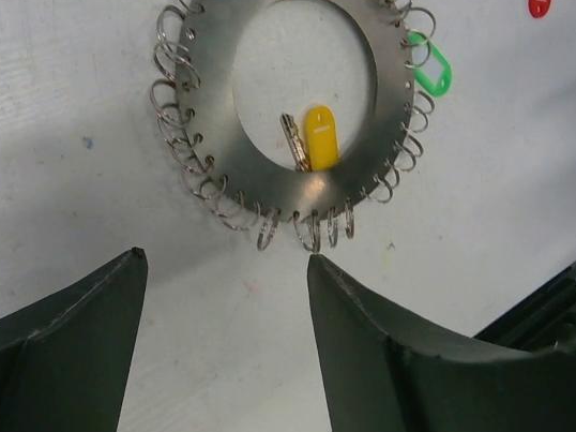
Operator: If this photo were cut into a left photo and a right photo, which one, right or left, would the green tag at (437, 89) mostly fit into?
Robot: right
Operator: If the yellow key at (320, 122) slid into the green tag at (437, 89), which way would the green tag at (437, 89) get knocked from the camera's view, right or left?
Robot: right
